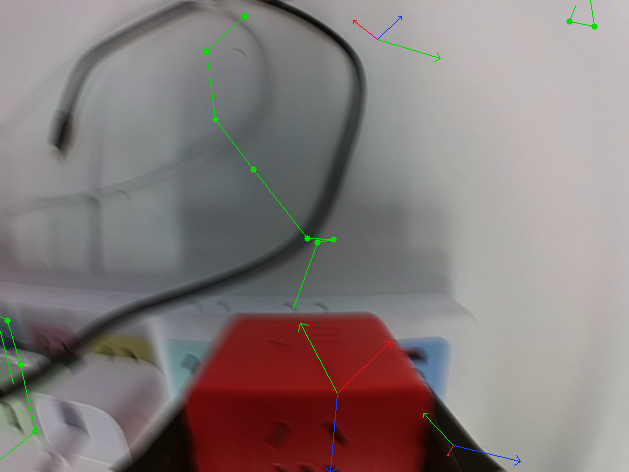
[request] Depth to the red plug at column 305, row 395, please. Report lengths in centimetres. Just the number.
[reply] 7.2
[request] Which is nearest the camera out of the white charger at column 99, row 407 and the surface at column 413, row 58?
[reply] white charger at column 99, row 407
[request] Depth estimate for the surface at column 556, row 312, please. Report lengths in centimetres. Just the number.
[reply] 16.1
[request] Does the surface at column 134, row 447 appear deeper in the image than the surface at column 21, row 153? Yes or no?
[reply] No
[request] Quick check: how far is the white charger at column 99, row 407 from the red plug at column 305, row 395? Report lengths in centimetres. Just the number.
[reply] 7.8
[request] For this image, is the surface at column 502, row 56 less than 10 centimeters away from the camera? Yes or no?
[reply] No
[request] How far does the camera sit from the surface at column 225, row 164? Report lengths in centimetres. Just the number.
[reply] 15.3
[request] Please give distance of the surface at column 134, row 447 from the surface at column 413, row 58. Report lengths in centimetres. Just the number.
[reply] 21.2
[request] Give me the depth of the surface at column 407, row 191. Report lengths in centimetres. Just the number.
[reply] 15.5
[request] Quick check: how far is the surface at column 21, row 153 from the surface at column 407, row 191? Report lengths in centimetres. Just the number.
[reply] 22.5
